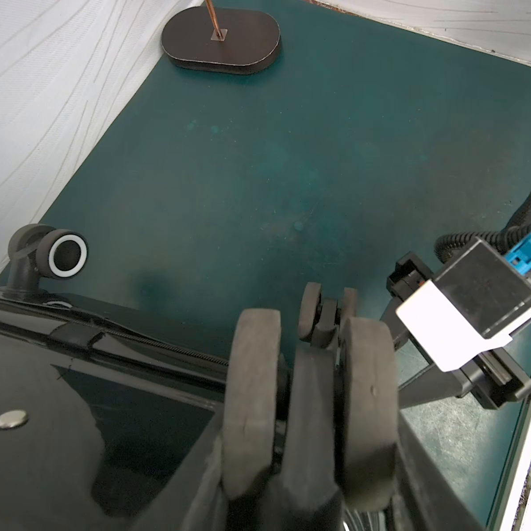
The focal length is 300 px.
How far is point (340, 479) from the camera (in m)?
0.073
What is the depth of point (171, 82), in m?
0.514
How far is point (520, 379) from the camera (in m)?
0.170
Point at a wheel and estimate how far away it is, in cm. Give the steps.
Location: (254, 355)
Endpoints: (224, 402), (276, 406)
Size in the image = sqrt((276 - 224)**2 + (406 - 402)**2) = 52 px
Real size ~ 1.3 cm
Depth = focal length * real size / size in the image = 300 * 1.3 / 52 = 7.5 cm
